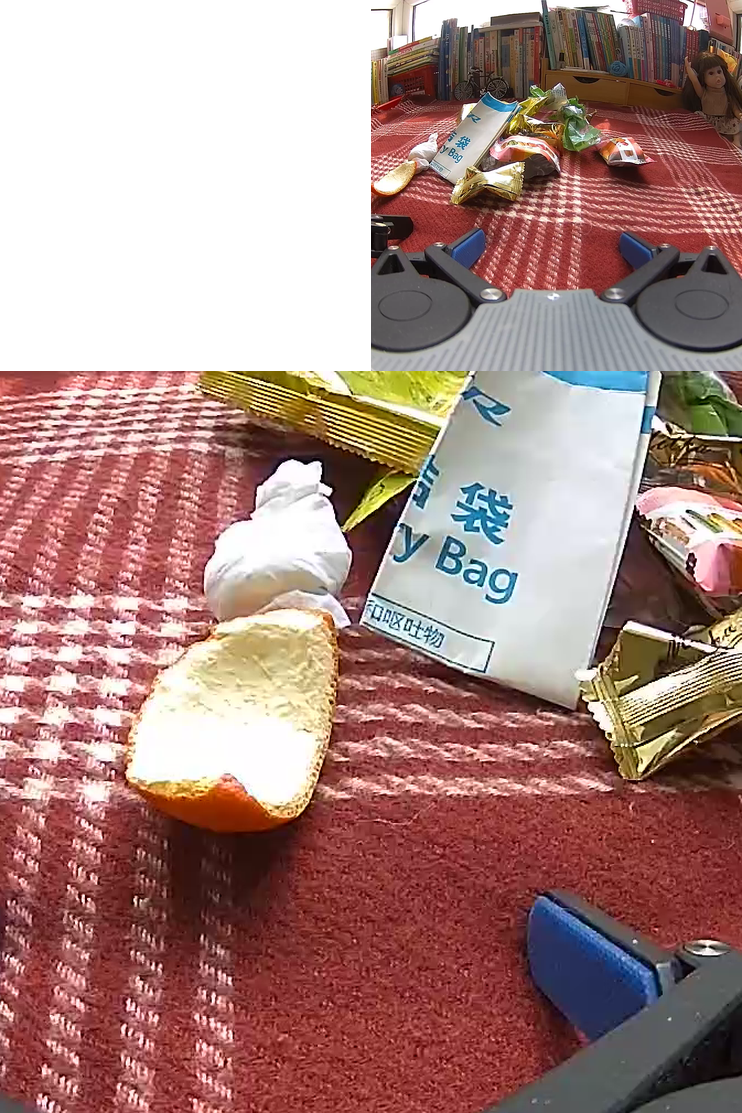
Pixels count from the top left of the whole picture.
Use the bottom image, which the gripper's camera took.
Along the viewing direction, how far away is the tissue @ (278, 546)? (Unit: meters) About 0.192 m
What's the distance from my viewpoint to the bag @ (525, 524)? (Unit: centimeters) About 21.5 cm
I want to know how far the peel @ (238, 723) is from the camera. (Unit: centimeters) About 17.5 cm
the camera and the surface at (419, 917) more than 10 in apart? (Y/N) N
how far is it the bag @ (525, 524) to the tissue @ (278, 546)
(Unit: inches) About 2.7 in
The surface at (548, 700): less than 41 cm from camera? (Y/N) Y
